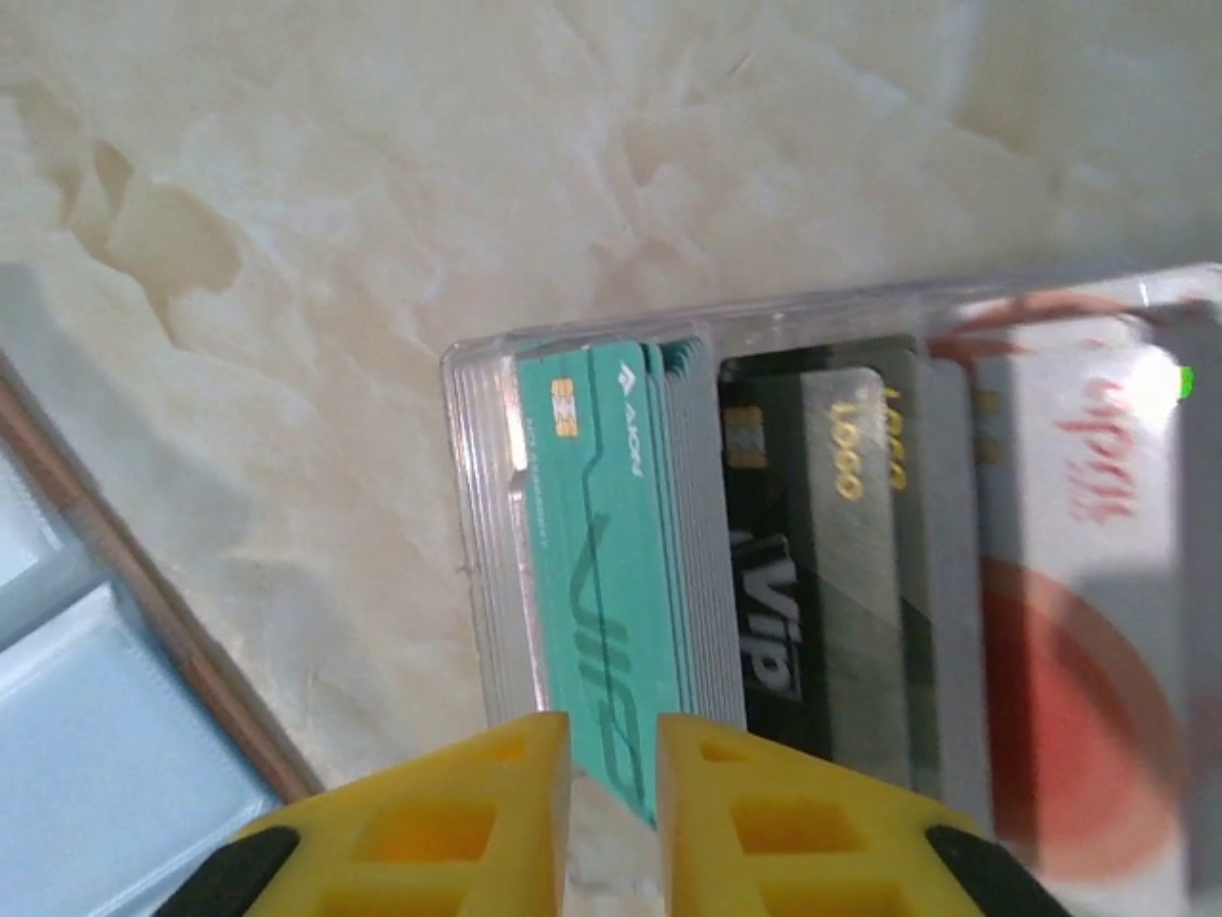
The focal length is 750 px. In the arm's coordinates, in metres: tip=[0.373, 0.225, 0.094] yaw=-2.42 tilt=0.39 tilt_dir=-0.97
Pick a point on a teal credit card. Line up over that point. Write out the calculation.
Teal credit card: pixel (604, 591)
Going straight down, the gripper lands at: (602, 643)
Error right in the picture ≈ 0.000 m
Error up in the picture ≈ 0.009 m
Picture right, in the arm's axes = (cos(yaw), sin(yaw)) = (cos(-2.42), sin(-2.42)) = (-0.751, -0.661)
Picture up, in the arm's axes = (-sin(yaw), cos(yaw)) = (0.661, -0.751)
Move = error right · picture right + error up · picture up = 0.000 · (-0.751, -0.661) + 0.009 · (0.661, -0.751) = (0.006, -0.007) m
New position = tip + move = (0.373, 0.225) + (0.006, -0.007) = (0.379, 0.218) m
Distance to move = √(0.006² + (-0.007)²) = 0.009 m
Lined up before the move (within 0.02 m)? 0.009 < 0.02, so yes
